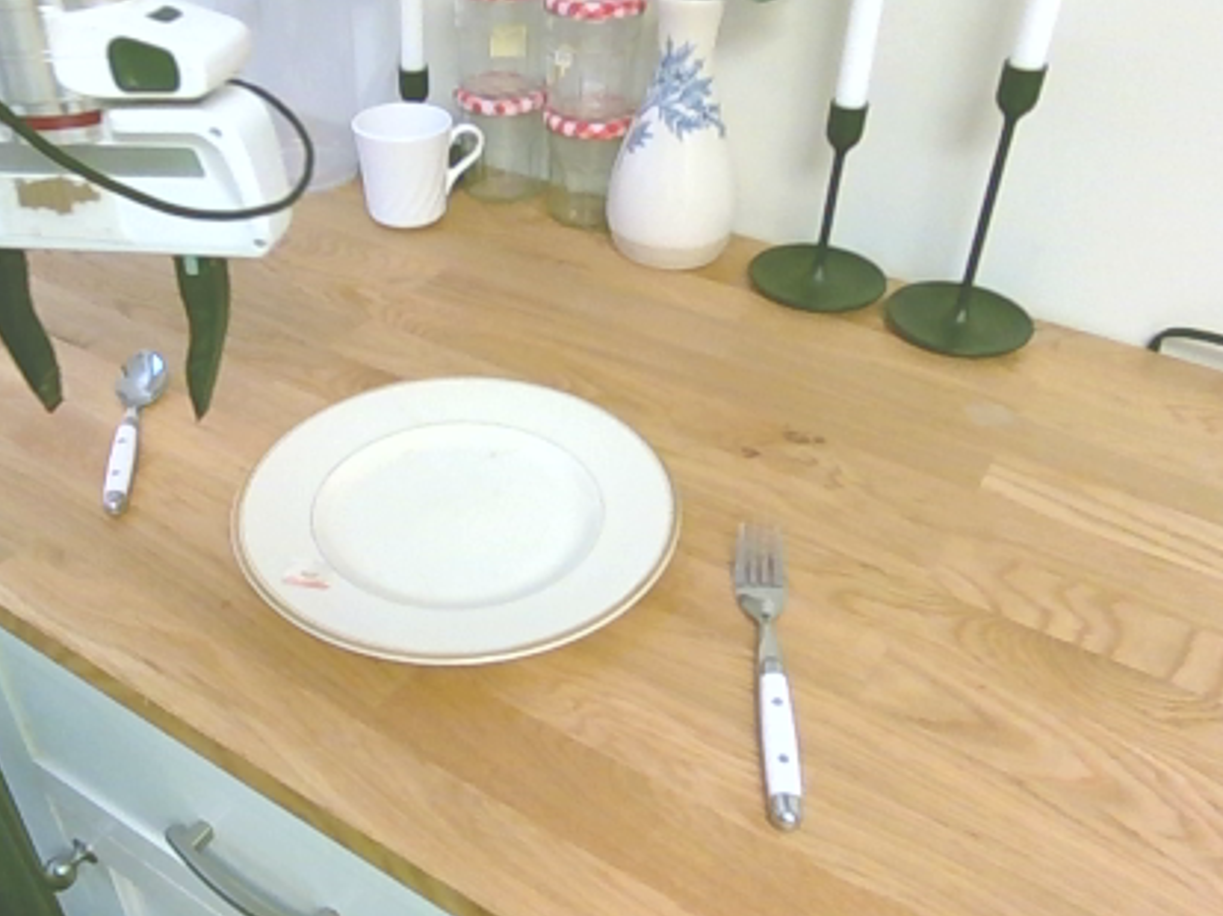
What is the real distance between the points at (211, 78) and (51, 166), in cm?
10.0
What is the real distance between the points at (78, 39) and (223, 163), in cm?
7.7
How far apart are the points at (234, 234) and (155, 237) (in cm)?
4.1
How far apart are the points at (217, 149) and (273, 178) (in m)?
0.03
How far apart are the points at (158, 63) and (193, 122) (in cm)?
2.9
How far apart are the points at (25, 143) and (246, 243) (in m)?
0.11
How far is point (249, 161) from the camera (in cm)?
53.0
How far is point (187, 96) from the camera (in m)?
0.51
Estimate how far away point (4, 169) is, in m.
0.55
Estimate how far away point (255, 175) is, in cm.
53.4
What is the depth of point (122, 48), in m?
0.50
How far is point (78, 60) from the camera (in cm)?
50.0
